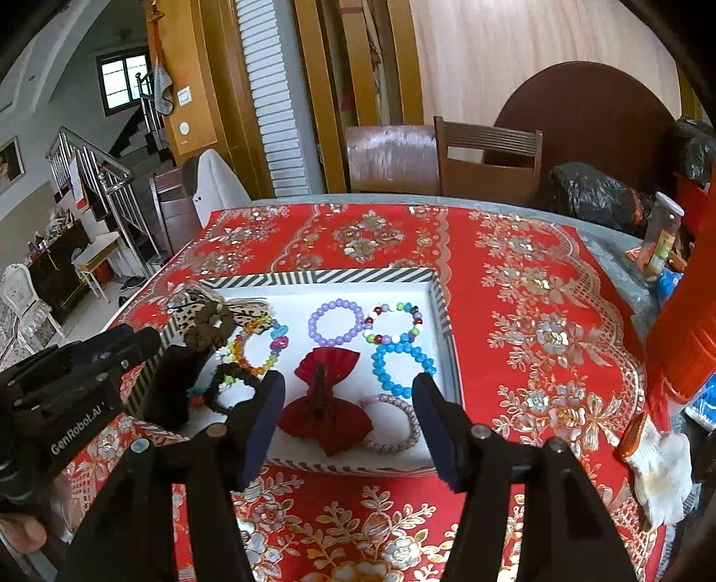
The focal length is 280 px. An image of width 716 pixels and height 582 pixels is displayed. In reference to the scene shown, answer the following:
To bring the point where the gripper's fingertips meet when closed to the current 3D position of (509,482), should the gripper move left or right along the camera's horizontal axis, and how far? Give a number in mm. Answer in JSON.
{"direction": "right", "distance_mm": 42}

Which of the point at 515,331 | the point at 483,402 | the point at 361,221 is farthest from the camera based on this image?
the point at 361,221

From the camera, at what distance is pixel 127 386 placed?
0.908 ft

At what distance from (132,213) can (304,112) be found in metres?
1.775

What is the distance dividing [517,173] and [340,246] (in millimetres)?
730

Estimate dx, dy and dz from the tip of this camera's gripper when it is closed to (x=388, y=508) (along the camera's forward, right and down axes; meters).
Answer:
(0.036, 0.031, 0.118)

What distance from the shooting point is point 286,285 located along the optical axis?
0.352 m

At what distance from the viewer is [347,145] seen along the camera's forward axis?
0.933 meters

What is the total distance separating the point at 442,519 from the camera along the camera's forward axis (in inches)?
5.93

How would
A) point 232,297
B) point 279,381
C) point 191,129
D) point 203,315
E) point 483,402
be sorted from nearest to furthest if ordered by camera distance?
1. point 279,381
2. point 483,402
3. point 203,315
4. point 232,297
5. point 191,129

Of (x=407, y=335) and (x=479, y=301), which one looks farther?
(x=479, y=301)

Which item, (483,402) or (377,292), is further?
(377,292)

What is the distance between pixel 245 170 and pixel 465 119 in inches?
38.59

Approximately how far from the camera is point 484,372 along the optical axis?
0.242 m

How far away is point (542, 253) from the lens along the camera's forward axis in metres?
0.373

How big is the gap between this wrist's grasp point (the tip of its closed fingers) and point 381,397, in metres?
0.120

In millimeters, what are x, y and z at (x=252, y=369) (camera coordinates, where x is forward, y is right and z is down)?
(275, -99, 67)

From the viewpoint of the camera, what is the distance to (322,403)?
22.1 cm

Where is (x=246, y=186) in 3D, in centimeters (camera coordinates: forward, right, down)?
(111.6, -45.7, -55.3)

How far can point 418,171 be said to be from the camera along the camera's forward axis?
0.876m

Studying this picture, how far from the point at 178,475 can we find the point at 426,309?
29.5 cm

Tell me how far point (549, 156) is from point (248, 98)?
1224 millimetres

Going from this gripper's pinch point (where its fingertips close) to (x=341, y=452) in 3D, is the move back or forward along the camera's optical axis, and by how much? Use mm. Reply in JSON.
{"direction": "forward", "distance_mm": 74}

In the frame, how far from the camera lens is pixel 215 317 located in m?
0.329

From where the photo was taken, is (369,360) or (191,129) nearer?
(369,360)

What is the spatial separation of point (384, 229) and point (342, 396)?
0.324 metres

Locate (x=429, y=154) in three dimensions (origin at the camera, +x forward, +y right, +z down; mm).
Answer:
(816, 292, -529)
